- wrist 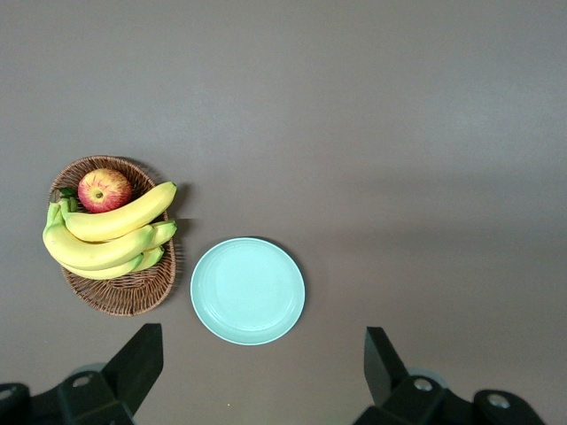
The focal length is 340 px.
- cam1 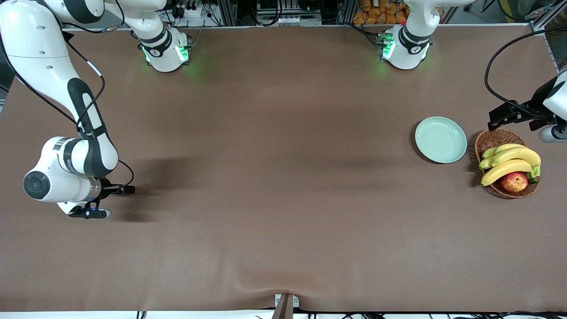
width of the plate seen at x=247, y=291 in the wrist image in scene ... 8 inches
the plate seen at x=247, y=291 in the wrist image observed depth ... 24 inches
